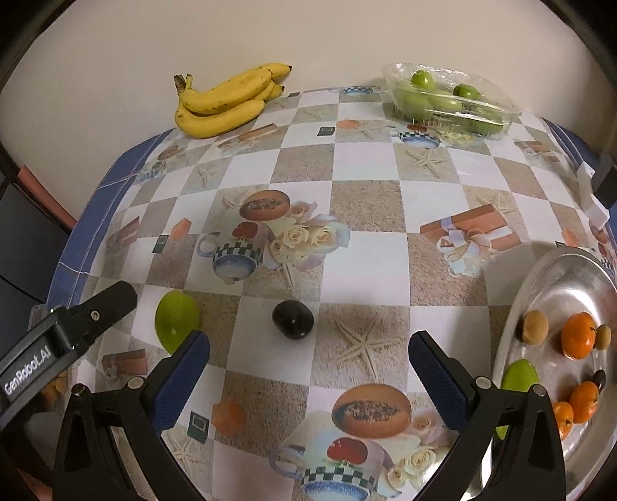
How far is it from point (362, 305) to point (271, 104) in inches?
14.95

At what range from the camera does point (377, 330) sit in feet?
0.511

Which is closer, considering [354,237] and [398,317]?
[398,317]

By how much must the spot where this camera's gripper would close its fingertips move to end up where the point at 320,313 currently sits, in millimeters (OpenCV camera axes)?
(8, -1, 41)

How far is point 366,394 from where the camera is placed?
13.7 centimetres

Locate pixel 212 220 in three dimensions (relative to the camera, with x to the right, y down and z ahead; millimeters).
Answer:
(-102, -48, 236)

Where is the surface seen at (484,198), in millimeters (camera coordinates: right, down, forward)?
(175, -66, 179)

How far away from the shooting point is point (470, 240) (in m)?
0.166

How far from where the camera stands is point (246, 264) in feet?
0.664

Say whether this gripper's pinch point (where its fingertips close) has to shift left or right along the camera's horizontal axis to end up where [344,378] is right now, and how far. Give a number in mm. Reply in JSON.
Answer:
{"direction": "right", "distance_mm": 24}

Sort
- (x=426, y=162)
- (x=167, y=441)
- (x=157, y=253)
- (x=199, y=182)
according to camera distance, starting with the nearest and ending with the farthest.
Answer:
(x=167, y=441), (x=426, y=162), (x=157, y=253), (x=199, y=182)

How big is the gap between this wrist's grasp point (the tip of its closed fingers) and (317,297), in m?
0.049

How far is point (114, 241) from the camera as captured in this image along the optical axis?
278 millimetres

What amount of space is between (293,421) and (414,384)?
0.284 ft

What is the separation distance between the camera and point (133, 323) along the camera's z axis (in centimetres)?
20.3

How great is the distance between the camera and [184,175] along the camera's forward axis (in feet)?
0.965

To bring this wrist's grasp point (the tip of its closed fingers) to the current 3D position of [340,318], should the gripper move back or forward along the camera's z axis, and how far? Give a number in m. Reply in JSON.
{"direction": "forward", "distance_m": 0.036}

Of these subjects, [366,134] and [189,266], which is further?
[366,134]

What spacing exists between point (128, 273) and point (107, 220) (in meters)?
0.190

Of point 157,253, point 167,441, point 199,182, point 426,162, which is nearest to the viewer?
point 167,441

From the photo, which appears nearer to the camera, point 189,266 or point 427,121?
point 189,266

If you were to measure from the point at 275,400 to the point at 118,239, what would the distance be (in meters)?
0.326

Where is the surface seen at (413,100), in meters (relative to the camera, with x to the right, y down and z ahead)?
(0.131, -0.205, 0.218)

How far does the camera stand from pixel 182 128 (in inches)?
12.78

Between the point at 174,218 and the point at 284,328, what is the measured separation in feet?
0.681

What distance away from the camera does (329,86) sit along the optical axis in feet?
1.110

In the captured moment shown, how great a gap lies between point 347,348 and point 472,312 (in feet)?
0.324
